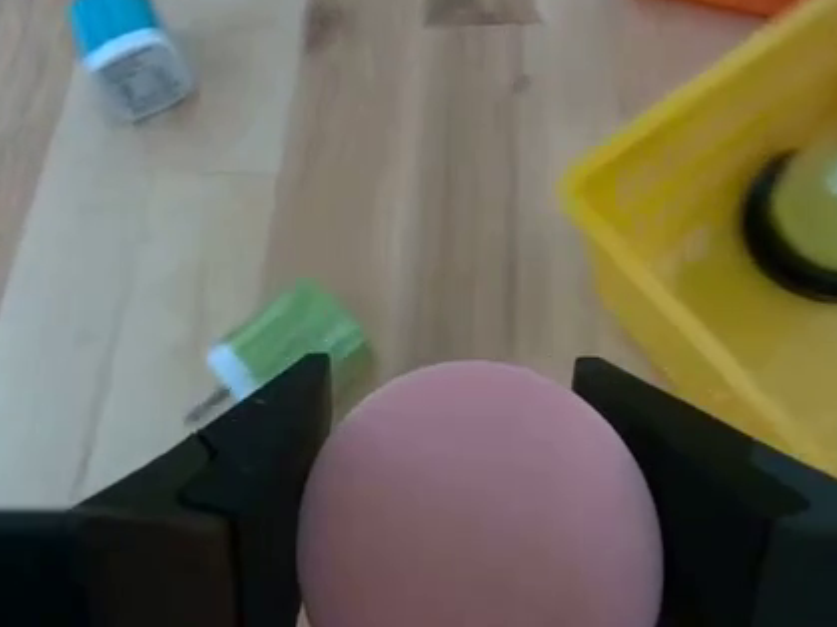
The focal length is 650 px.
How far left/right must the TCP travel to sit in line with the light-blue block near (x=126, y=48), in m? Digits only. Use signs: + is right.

-0.095

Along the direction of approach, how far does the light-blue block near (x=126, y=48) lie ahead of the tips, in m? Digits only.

0.121

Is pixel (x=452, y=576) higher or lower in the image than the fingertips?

Lower.

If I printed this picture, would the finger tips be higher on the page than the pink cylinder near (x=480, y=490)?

Yes.

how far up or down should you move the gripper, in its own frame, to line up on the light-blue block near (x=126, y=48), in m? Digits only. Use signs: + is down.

-0.051

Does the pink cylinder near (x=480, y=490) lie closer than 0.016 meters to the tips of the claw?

No.

